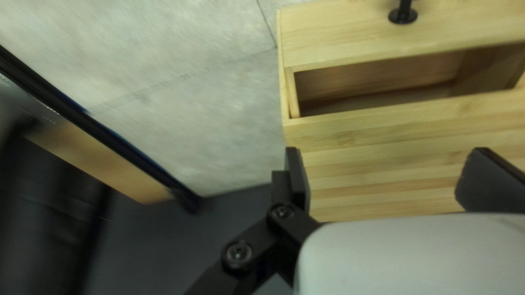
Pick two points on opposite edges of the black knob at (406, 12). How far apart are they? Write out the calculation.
Real size: about 1.6 cm
Edges: (390, 12), (417, 12)
Size in the image = 417 - 390 = 27 px
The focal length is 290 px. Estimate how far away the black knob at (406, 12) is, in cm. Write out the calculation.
Distance from the camera = focal length * real size / size in the image = 290 * 1.6 / 27 = 17.2 cm
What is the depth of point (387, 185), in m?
0.284
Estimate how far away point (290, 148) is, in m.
0.138
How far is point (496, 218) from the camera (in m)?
0.081
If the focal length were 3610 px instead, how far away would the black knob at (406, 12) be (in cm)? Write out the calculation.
Distance from the camera = focal length * real size / size in the image = 3610 * 1.6 / 27 = 213.9 cm
